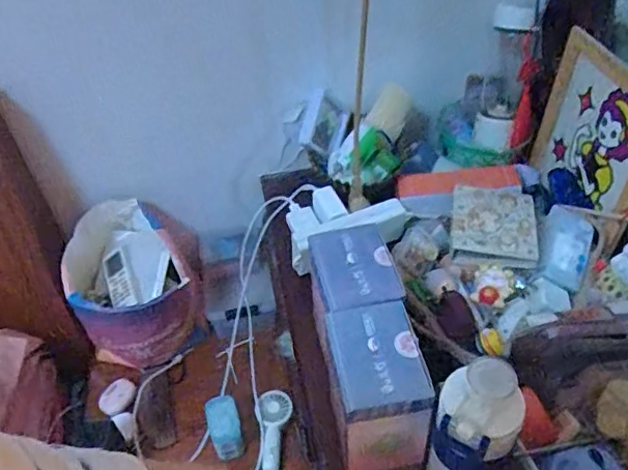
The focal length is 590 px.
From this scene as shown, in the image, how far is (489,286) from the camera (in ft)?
2.349

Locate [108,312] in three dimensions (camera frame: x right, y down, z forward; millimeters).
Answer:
(-310, 116, 884)

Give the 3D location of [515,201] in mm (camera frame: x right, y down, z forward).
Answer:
(276, -46, 804)

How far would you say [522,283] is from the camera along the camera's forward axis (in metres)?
0.754

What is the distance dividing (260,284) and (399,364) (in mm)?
507

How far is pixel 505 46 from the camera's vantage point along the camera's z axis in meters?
0.916

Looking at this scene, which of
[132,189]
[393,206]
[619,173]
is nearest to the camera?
[619,173]

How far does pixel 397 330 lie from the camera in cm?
57.5

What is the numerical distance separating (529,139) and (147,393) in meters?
0.771

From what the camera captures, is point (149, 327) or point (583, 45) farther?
point (149, 327)

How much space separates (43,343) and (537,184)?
83.7 centimetres

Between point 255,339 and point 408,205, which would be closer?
point 408,205

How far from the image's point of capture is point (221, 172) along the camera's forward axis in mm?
1065

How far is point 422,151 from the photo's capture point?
96.4 cm

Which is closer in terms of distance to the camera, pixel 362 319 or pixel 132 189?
pixel 362 319

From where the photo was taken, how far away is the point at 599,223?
784 millimetres

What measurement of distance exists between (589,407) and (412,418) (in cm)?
18.5

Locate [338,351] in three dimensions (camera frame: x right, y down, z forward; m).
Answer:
(0.023, 0.112, 0.564)

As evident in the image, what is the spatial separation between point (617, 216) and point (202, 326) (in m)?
0.678

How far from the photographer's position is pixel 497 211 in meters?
0.784

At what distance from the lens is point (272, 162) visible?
102.4 cm

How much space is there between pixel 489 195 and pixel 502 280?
131 millimetres

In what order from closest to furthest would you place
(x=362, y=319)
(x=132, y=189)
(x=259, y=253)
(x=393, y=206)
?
(x=362, y=319) → (x=393, y=206) → (x=259, y=253) → (x=132, y=189)
